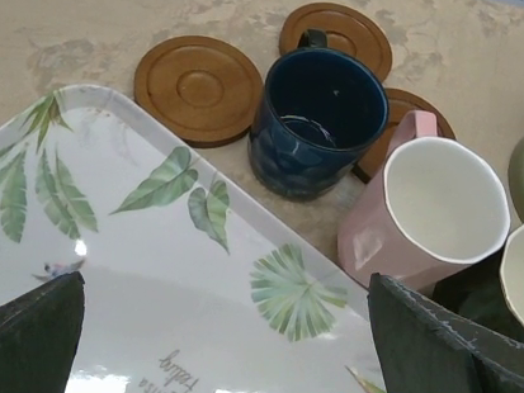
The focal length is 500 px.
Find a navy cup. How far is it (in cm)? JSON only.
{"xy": [321, 115], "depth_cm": 40.1}
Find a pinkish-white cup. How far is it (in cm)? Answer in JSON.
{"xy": [430, 214], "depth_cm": 33.2}
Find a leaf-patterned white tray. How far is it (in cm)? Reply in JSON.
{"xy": [225, 383], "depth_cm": 32.2}
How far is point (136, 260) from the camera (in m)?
0.346
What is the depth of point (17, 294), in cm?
32.1
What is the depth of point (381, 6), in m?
0.517
